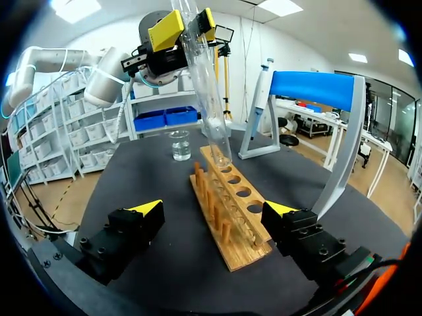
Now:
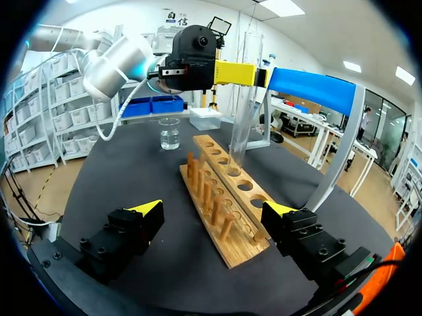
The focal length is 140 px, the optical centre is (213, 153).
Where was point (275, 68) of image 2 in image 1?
[274, 72]
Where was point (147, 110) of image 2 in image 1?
[162, 123]
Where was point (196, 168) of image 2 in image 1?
[201, 177]
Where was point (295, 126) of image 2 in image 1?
[310, 127]
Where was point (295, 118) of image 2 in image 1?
[309, 119]
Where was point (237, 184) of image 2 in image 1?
[236, 190]
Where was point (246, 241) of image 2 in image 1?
[248, 245]
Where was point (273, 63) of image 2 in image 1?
[272, 67]
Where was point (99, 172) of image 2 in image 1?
[115, 183]
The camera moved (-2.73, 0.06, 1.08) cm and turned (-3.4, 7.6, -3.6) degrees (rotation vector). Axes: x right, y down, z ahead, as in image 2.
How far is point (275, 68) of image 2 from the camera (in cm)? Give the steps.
In image 1: (274, 72)
Lens distortion: too large to triangulate
Depth by eye ≈ 29.0 cm
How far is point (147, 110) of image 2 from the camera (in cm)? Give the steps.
In image 1: (162, 123)
Lens distortion: too large to triangulate
Depth by eye ≈ 152.0 cm
